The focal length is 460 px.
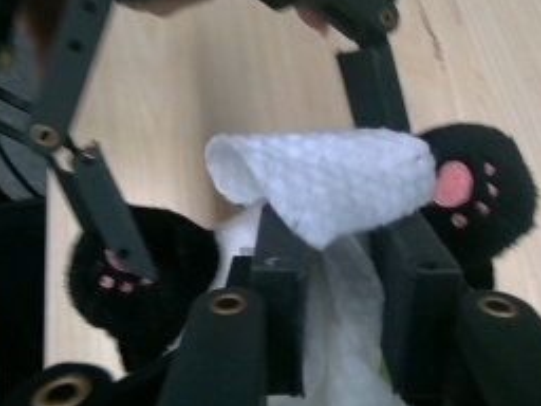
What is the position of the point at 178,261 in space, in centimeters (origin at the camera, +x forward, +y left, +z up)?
(14.3, 2.8, -1.8)

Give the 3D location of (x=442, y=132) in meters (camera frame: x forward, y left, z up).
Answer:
(0.126, -0.048, 0.020)

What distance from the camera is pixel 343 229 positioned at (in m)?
0.089

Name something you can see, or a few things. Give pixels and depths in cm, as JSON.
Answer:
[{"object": "white wet wipe", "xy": [322, 182], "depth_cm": 9.1}]

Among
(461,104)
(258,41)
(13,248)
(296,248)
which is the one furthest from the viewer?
(13,248)

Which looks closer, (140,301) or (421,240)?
(421,240)

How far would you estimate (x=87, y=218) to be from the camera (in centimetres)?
12.4

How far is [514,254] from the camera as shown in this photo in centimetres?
25.6

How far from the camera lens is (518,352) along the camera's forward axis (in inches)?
2.32

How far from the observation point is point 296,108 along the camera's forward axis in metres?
0.295

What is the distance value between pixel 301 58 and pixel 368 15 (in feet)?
0.578

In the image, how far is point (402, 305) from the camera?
77 mm

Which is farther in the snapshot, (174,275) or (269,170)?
(174,275)

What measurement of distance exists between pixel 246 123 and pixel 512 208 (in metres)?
0.195

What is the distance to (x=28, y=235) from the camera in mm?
398

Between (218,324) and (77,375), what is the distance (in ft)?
0.063

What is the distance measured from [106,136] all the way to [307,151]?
0.738 ft

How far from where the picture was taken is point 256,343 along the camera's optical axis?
0.205 ft
